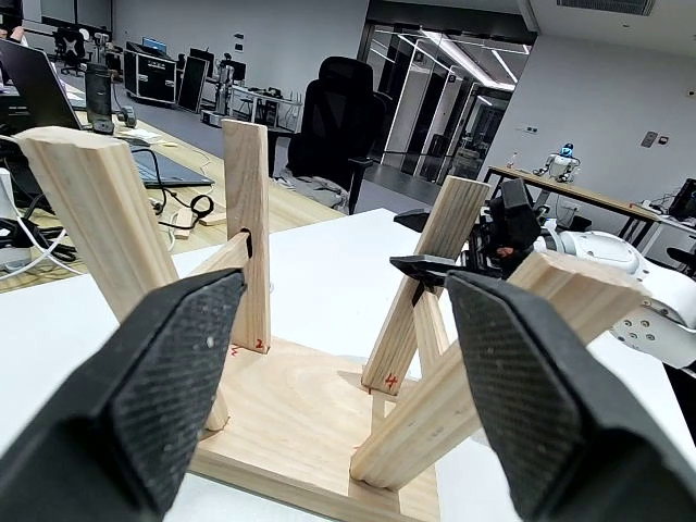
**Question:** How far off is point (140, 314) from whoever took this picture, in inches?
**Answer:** 2.6 in

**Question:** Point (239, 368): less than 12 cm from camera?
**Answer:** No

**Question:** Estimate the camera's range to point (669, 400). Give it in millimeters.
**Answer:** 443 mm

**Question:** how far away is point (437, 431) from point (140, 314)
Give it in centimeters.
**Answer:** 17.2 cm

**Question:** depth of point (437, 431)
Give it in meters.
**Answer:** 0.185 m

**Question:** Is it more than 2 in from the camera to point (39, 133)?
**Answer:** Yes

